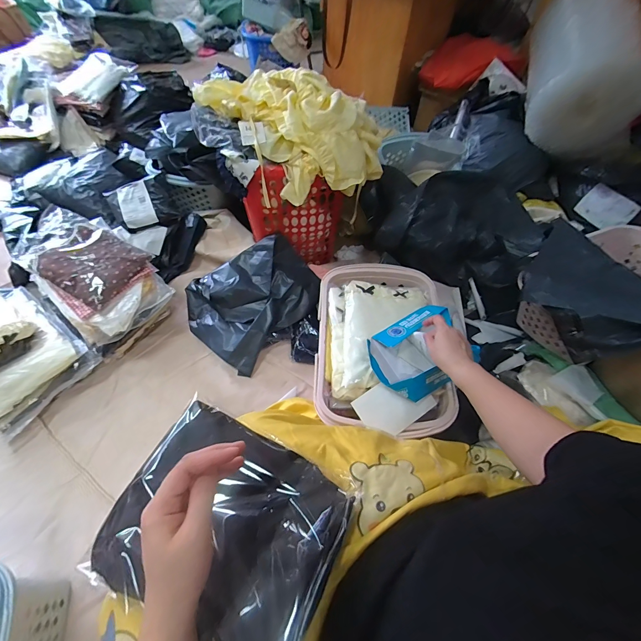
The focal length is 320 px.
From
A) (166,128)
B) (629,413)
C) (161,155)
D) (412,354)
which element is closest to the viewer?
(412,354)

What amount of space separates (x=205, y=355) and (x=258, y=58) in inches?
63.97

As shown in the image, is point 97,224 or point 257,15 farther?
point 257,15

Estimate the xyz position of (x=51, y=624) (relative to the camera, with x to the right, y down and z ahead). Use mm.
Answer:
(-490, 555, 579)

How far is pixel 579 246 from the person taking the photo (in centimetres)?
83.6

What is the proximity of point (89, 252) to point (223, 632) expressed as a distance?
0.932 metres

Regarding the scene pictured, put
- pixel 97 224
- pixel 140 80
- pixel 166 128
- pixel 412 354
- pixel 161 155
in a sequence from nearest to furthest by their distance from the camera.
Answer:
pixel 412 354 < pixel 97 224 < pixel 161 155 < pixel 166 128 < pixel 140 80

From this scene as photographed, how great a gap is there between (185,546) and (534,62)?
1642mm

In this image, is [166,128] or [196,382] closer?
[196,382]

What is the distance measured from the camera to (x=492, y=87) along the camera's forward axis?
51.31 inches

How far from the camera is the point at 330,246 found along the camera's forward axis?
3.665 feet

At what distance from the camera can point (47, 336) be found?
2.733ft

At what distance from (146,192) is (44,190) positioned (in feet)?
1.164

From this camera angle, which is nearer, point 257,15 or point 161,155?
point 161,155

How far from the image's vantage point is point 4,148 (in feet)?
4.633

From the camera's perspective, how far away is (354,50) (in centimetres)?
134.9

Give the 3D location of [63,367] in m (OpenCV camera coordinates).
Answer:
(-0.659, 0.121, 0.814)

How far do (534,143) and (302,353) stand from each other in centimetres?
106.6

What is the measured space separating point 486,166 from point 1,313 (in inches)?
59.90

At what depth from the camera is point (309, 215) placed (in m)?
0.950

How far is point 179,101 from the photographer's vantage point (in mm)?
1340

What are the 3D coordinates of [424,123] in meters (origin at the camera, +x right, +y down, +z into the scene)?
(0.498, -0.944, 1.523)

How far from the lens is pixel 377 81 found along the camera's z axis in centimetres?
138.5
